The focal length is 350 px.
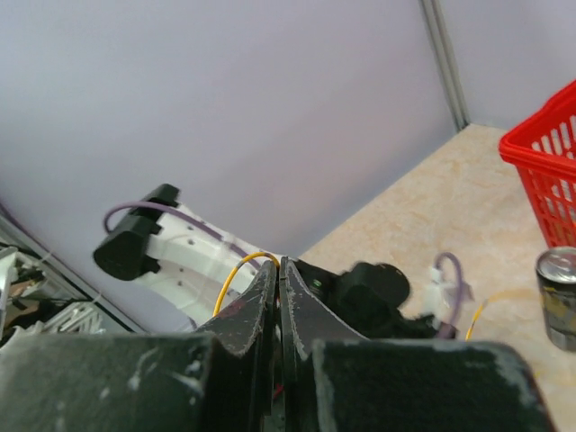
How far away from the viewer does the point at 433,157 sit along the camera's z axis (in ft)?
3.01

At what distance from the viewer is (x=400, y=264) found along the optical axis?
2.347ft

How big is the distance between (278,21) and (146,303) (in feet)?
2.30

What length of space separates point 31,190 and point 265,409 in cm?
79.2

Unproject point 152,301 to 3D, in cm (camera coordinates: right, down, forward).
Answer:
(-32.7, 19.8, 84.9)

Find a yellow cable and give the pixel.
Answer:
[255,255]

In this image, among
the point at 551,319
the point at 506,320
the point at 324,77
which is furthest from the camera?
the point at 324,77

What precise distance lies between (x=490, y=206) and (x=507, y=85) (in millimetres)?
305

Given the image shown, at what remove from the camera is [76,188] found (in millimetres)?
702

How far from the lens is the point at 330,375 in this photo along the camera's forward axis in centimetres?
3.2

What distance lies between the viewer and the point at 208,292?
477mm

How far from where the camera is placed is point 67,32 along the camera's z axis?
602 mm

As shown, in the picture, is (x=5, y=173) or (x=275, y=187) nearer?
(x=5, y=173)

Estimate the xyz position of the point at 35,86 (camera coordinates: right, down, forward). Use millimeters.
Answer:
(-445, -233, 615)

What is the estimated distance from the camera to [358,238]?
2.730ft

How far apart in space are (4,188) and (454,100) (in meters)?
1.05

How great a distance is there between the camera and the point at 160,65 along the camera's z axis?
67.4cm
